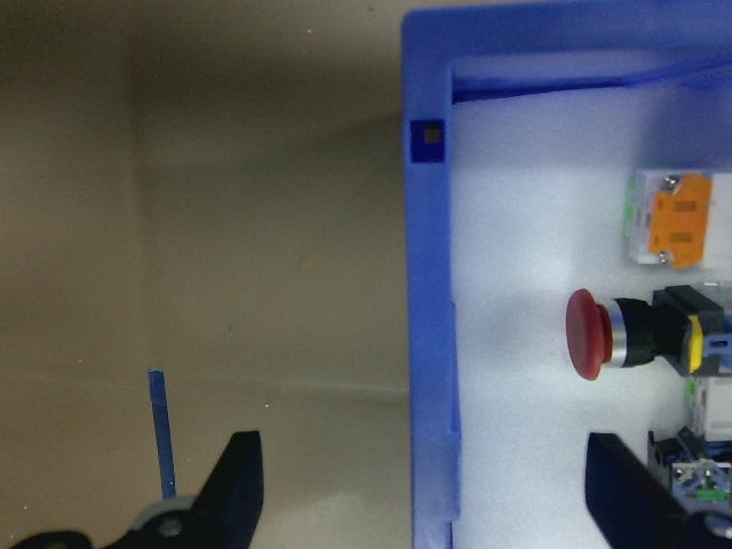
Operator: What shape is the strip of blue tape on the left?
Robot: long, thin strip
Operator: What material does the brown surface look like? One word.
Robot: cardboard
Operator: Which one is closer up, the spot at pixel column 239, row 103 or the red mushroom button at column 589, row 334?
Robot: red mushroom button at column 589, row 334
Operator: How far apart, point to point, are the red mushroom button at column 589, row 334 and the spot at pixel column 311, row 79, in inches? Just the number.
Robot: 6.9
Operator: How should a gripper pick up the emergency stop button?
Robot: by its body, without pressing the cap
